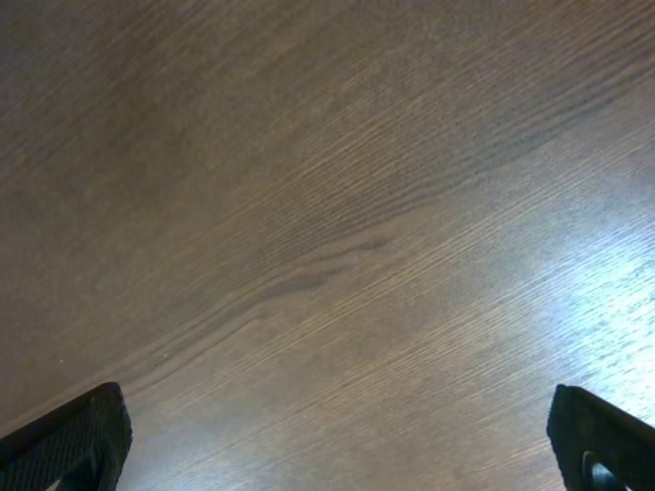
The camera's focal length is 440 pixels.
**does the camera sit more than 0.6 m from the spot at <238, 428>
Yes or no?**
no

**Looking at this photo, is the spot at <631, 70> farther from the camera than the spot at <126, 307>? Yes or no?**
no

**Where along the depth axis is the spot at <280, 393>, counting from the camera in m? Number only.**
0.322

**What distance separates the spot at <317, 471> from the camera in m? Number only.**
0.333

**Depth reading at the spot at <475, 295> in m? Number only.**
0.290

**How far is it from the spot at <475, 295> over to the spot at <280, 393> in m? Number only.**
0.155

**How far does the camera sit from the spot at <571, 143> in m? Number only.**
0.263

